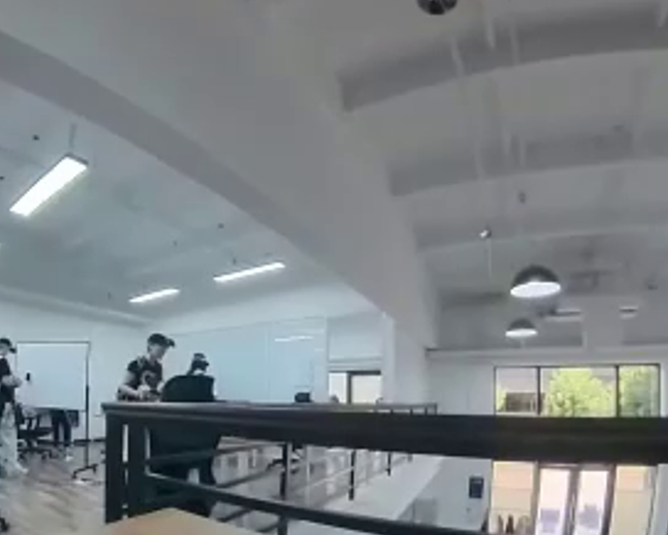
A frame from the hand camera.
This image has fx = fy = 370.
[request] How far does the surface at 87,254 lie from the point of view of this shot?
[A] 5.26 meters
[B] 2.95 meters
[C] 9.41 meters
[D] 1.65 meters
[reply] [A] 5.26 meters
[request] Which of the two, the surface at 77,376 or the surface at 224,467, is further from the camera?
[A] the surface at 224,467
[B] the surface at 77,376
[reply] [B] the surface at 77,376
[request] Q: distance between the surface at 67,280 and the surface at 556,455?
[A] 22.72 meters
[B] 6.36 meters
[C] 12.02 meters
[reply] [B] 6.36 meters
